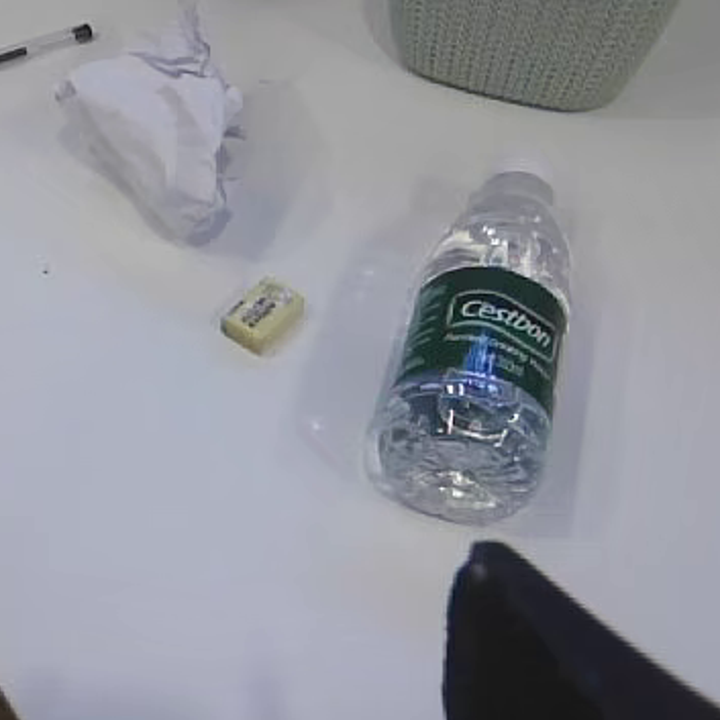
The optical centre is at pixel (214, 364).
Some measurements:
Suppose the fingertips of the gripper sit at the origin. Along the camera axes, x right, y down, z forward, where is the small eraser, in mm? (26, -49, 310)
